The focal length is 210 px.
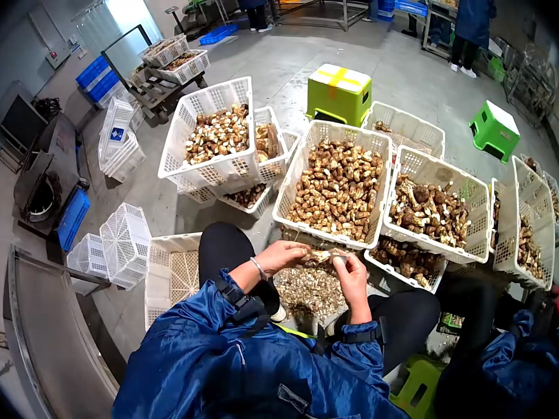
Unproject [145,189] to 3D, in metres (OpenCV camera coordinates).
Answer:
(-1.032, -0.150, 1.415)

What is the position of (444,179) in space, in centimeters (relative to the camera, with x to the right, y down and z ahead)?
(74.8, -13.4, 74.6)

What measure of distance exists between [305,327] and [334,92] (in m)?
1.25

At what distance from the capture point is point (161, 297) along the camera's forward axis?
0.93 meters

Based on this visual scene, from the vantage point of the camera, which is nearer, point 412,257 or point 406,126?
point 412,257

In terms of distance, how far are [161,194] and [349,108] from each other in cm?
132.7

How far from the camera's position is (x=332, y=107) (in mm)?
1177

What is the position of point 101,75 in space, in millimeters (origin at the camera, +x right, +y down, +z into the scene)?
(-4410, -3363, 3097)

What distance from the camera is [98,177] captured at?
1.86 metres

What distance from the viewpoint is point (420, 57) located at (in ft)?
5.94

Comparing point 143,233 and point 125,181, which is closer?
point 143,233

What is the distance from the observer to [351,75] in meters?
1.05

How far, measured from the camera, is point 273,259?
442 mm

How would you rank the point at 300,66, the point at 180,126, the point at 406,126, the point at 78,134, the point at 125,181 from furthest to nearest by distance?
the point at 78,134
the point at 300,66
the point at 125,181
the point at 406,126
the point at 180,126

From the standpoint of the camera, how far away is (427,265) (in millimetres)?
688

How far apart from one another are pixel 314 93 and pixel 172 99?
135.9 centimetres

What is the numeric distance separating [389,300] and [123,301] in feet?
5.04

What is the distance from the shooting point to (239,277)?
0.43 meters

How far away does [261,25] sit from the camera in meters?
2.89

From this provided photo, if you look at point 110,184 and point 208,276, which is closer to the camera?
point 208,276

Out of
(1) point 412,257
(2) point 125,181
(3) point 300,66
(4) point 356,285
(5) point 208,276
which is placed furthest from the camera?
(3) point 300,66

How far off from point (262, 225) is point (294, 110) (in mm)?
900

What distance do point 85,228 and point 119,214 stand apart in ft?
3.72
